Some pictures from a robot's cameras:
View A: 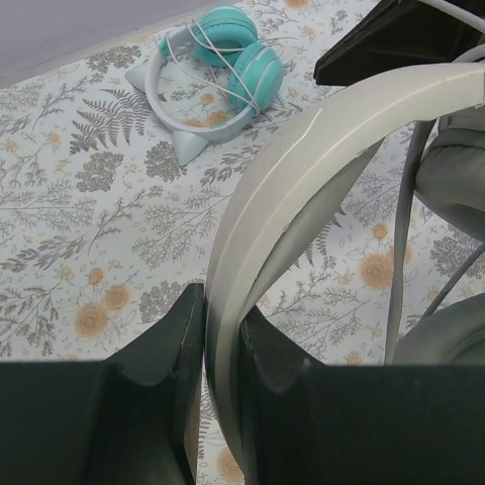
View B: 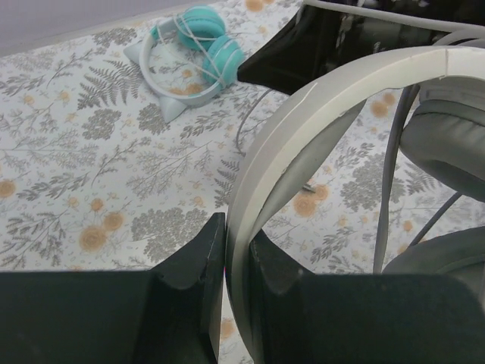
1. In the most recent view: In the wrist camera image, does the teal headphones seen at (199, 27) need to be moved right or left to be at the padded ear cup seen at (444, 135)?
right
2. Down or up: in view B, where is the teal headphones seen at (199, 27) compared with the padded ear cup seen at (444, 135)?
up
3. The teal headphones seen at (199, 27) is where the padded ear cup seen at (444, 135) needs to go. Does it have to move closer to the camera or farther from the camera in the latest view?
farther
